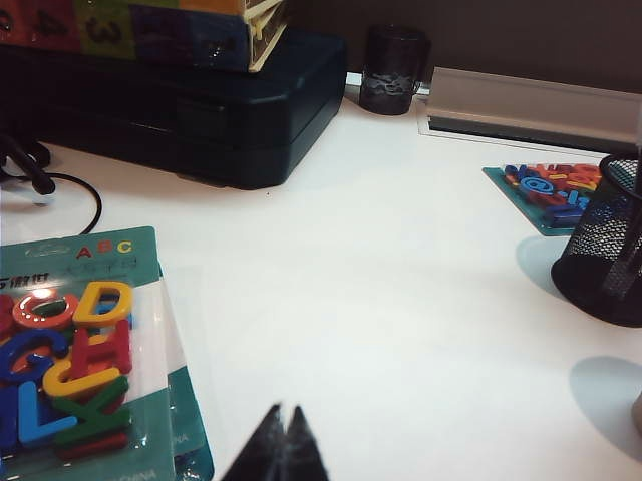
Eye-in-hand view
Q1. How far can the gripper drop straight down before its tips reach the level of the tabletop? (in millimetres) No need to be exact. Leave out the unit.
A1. 141

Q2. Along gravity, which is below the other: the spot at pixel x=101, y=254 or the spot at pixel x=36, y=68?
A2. spot at pixel x=101, y=254

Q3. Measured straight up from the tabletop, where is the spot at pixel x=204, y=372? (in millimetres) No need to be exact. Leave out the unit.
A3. 0

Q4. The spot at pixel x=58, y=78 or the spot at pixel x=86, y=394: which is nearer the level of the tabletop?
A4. spot at pixel x=86, y=394

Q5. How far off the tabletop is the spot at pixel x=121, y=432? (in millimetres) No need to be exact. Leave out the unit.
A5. 32

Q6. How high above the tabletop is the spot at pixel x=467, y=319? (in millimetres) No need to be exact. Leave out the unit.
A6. 0

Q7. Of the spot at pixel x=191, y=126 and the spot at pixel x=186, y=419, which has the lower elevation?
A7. spot at pixel x=186, y=419

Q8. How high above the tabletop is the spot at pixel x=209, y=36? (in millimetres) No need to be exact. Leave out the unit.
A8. 121

